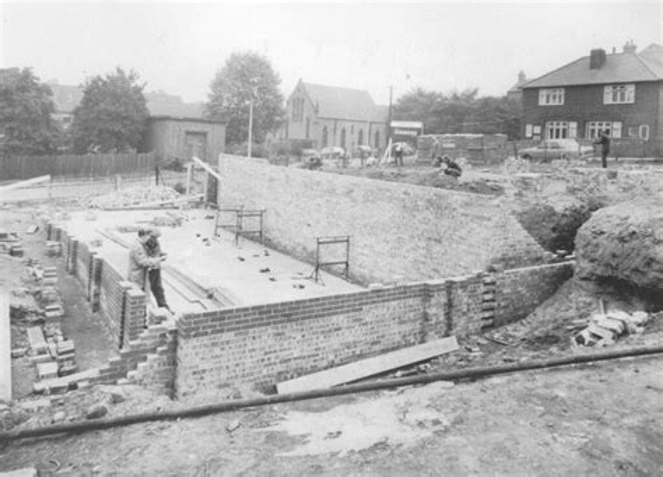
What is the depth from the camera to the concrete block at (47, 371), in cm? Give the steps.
Edge pixels: (37, 370), (58, 370)
Physical span across the view ≈ 27.4 cm
Span in pixels = 58 − 37 = 21 px
Focal length ≈ 580 px
Depth = focal length × physical span ÷ span in pixels = 580 × 27.4 ÷ 21 = 756.8 cm
